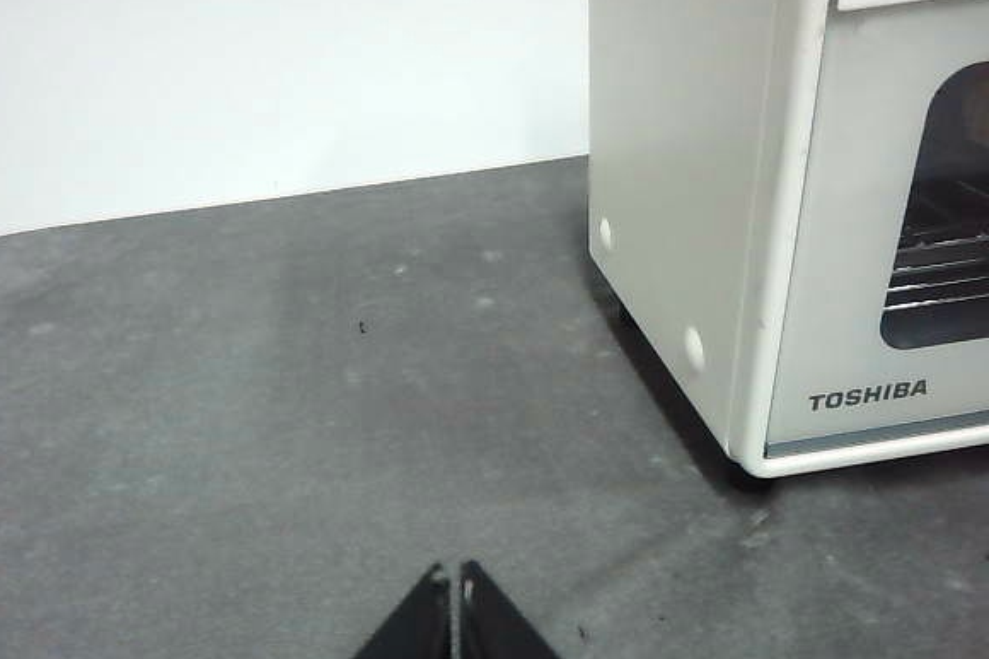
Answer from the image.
Question: How should the TCP move, along its own three axes, to reach the oven at (699, 214) in m? Reply in plain English.
Answer: The gripper-frame move from the fingertips to the oven at (699, 214) is 0.086 metres right, 0.037 metres up and 0.163 metres forward.

